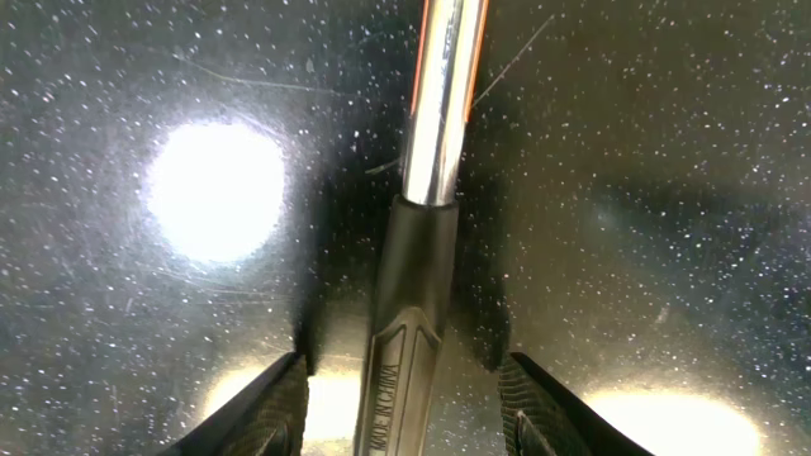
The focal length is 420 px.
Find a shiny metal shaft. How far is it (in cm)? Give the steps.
Location: (451, 32)
Edges: (414, 96), (470, 105)
Span in the image = sqrt((470 - 414)**2 + (105 - 96)**2) = 57 px
Actual span ~ 1.0 cm
Depth = focal length * actual span / span in the image = 420 * 1.0 / 57 = 7.4 cm
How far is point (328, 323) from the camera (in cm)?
9.4
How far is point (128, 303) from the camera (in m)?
0.091
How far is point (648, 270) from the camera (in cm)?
9.2
